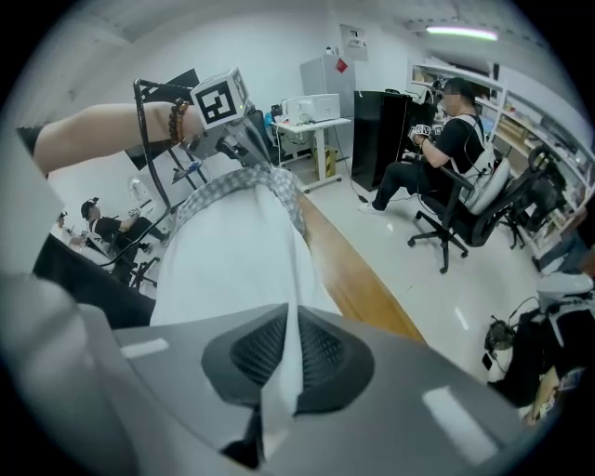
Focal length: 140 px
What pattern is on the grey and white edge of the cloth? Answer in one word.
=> Checked
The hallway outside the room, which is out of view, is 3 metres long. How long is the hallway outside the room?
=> 3 metres
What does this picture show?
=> A gripper holds a piece of white cloth with a checked edge in a busy room where people sit on chairs and another gripper with a marker cube is held nearby.
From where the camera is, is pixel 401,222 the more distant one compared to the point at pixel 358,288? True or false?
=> true
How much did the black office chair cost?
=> Can't tell from the photo.
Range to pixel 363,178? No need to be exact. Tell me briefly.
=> Maybe 146 cm.
